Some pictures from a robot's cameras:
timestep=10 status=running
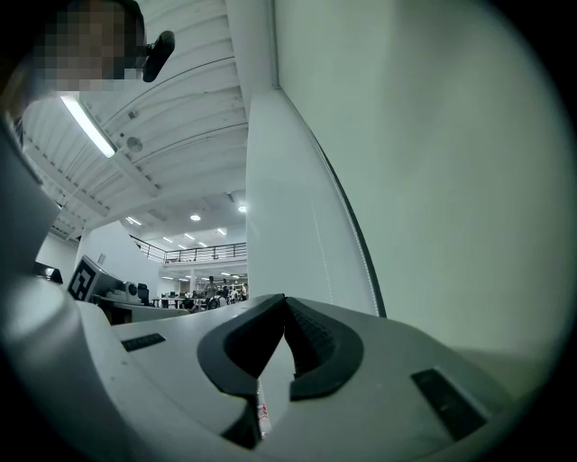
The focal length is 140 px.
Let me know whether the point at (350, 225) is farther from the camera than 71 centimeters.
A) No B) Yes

A

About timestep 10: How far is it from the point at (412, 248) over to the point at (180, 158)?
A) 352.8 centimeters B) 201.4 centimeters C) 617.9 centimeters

B

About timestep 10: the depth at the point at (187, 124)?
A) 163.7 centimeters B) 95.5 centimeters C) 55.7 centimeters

B

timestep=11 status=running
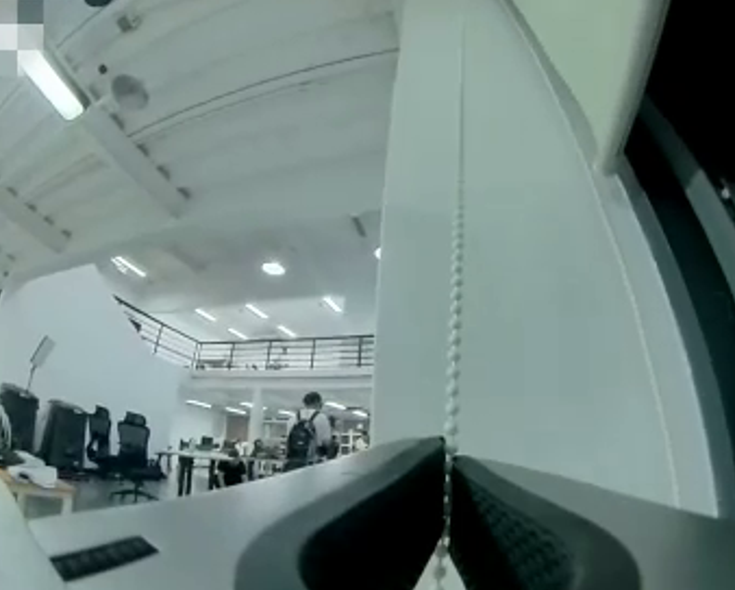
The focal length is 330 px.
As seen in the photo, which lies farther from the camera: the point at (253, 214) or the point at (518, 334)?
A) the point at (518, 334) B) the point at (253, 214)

B

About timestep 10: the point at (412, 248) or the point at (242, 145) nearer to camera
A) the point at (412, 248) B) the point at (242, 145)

A

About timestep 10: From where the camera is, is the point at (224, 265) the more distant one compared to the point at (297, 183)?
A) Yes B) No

A

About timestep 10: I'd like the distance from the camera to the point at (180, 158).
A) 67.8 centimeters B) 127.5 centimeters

B

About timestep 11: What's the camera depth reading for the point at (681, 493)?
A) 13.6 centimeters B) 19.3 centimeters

A

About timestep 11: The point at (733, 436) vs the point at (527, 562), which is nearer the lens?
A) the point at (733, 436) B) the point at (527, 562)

B

